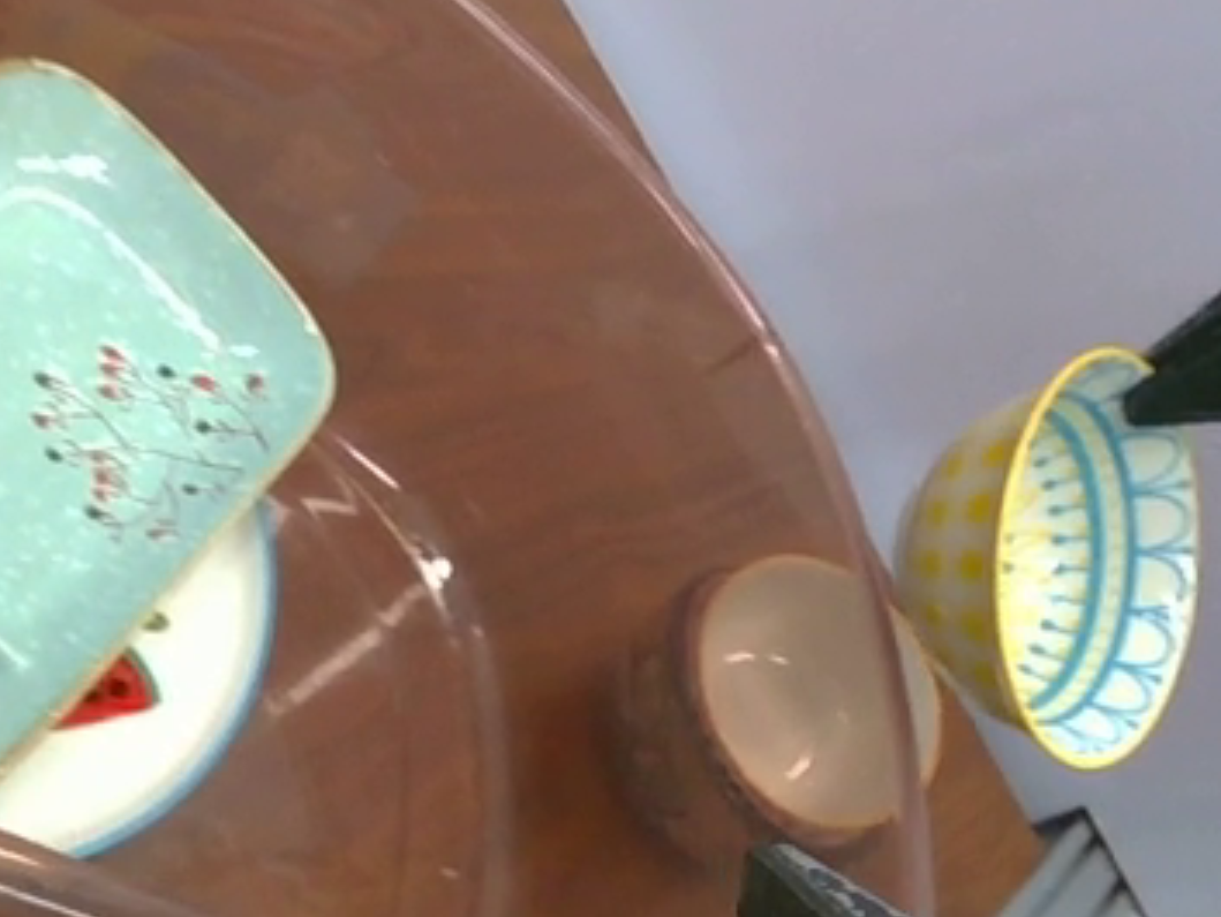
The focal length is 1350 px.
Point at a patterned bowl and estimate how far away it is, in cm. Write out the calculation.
Pixel: (1053, 531)
Opposite edges: (982, 418), (1164, 709)
Span in pixels = √((1164 − 982)² + (709 − 418)²) = 343 px
True span ≈ 10.3 cm
Depth = focal length × true span ÷ span in pixels = 1350 × 10.3 ÷ 343 = 40.5 cm
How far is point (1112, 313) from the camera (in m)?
0.756
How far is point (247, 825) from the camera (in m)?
0.434
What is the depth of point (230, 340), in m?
0.407
